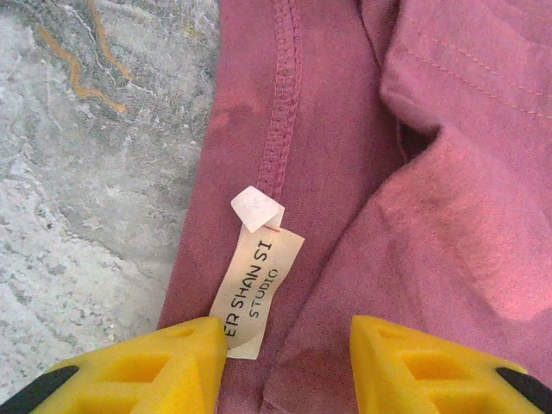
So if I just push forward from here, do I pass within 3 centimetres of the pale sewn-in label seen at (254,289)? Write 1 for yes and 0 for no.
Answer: 1
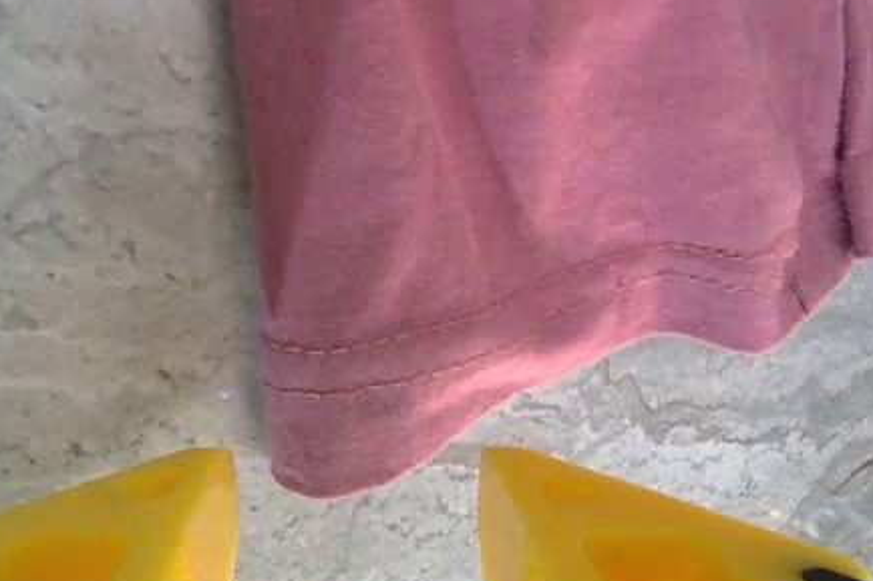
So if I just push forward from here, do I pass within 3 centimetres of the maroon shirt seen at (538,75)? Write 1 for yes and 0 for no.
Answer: 0
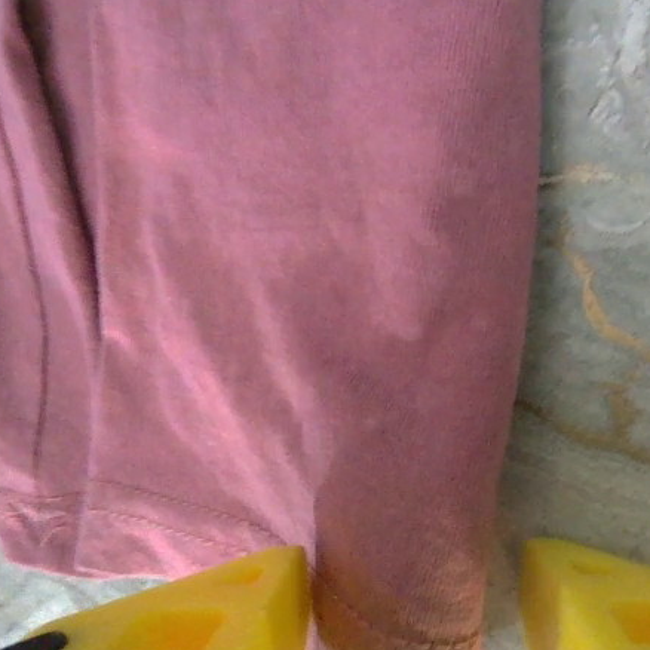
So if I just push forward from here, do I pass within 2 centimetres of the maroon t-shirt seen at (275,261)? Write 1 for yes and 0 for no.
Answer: 0
